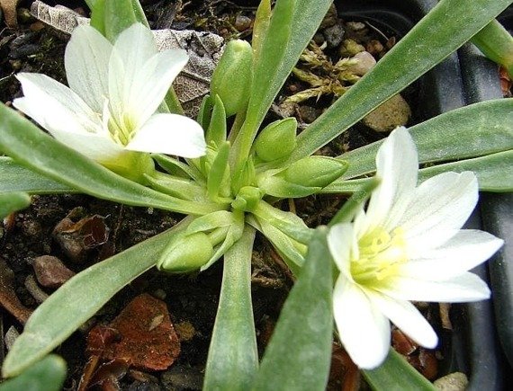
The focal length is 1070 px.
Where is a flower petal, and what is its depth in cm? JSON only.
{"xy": [437, 288], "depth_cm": 13.9}
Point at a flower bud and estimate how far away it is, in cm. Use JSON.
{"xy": [233, 76], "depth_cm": 16.3}
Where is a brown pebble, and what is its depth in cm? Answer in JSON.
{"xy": [139, 336], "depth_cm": 16.5}
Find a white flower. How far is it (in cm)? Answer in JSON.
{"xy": [405, 253], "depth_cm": 14.4}
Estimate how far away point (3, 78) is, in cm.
18.6
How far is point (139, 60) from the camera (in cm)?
14.8
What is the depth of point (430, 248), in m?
0.144
